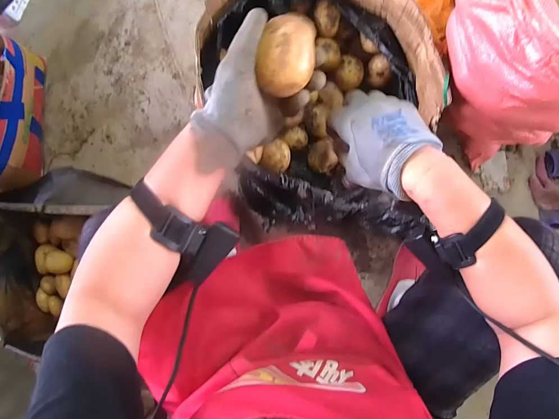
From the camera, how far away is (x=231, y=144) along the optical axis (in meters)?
0.321

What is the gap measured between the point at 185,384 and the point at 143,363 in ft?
0.200

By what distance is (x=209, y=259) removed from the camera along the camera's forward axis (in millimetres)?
347

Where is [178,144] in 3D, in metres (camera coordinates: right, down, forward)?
(-0.098, -0.060, 0.319)

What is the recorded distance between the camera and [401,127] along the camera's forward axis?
1.035 ft

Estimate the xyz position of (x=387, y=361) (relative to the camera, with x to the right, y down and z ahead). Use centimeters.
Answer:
(13.4, 20.3, 40.9)

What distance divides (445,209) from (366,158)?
0.091 meters

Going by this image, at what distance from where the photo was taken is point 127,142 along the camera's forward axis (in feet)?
2.829

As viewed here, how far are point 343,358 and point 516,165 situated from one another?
0.694 meters

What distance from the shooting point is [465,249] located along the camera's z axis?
29.1cm

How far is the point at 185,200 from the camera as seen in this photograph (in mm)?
322

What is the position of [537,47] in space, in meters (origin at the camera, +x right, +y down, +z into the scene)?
(0.320, -0.206, 0.311)

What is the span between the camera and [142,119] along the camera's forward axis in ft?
2.830

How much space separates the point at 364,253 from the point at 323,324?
36.1cm

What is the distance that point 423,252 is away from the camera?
351mm

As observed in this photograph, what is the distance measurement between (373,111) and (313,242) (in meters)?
0.347

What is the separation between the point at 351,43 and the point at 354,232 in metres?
0.451

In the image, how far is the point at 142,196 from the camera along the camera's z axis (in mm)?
312
